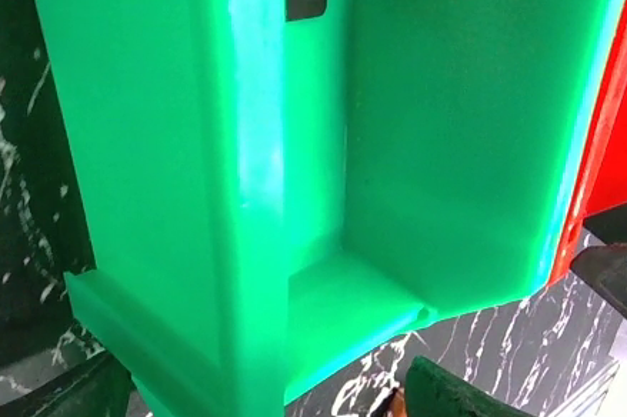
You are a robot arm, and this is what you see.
What's the approach-axis offset to the green plastic bin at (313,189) from the fingertips? (Unit: cm) -> 6.2 cm
Please check if the fingers are aligned to the green plastic bin within 2.9 cm. (Y/N) -> Y
